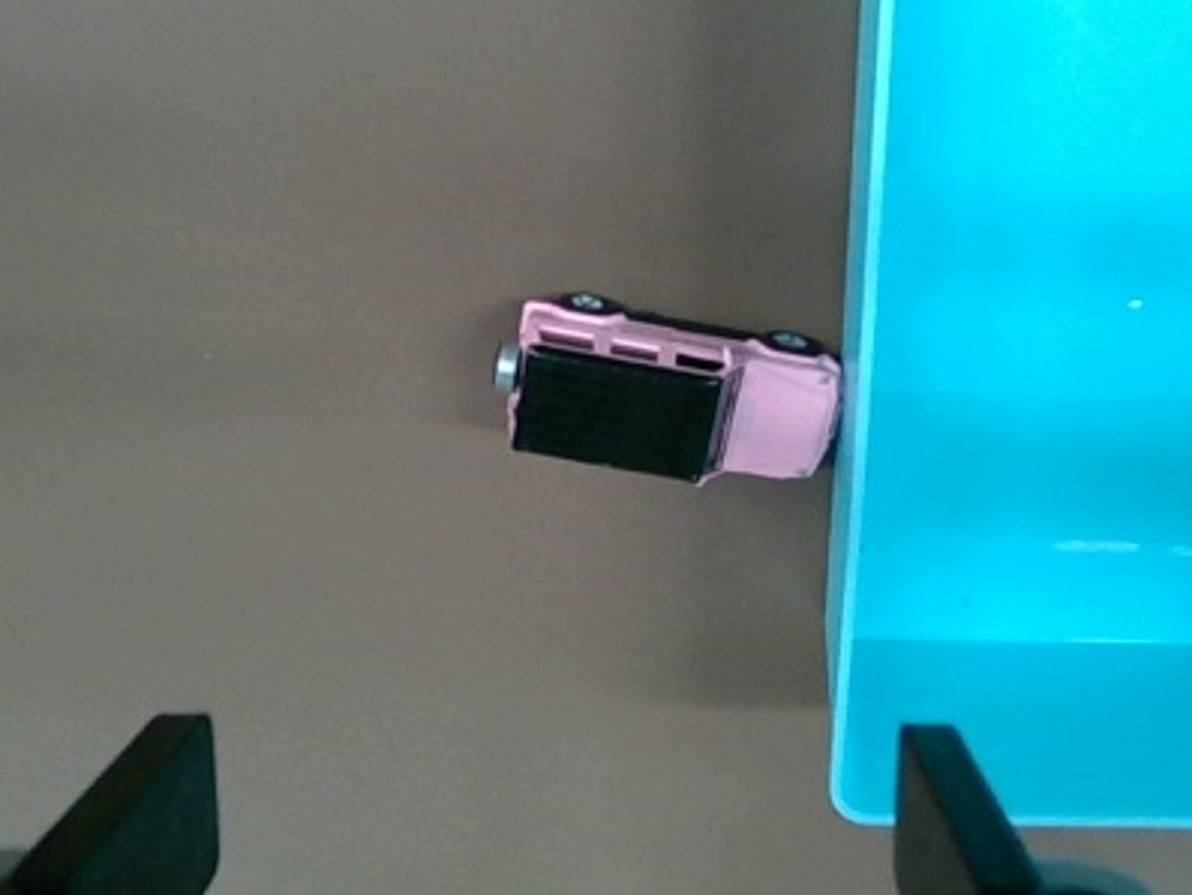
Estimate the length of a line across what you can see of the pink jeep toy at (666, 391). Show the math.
Real size ≈ 6.0 cm
Edge pixels: (651, 474), (679, 320)
Size in pixels = √((679 − 651)² + (474 − 320)²) = 157 px
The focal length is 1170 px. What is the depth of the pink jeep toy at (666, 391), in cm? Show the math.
Depth = focal length × real size ÷ size in pixels = 1170 × 6.0 ÷ 157 = 44.7 cm
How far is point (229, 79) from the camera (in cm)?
43.5
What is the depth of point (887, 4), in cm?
32.9
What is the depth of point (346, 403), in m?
0.475
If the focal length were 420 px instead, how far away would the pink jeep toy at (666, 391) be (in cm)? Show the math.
Depth = focal length × real size ÷ size in pixels = 420 × 6.0 ÷ 157 = 16.1 cm
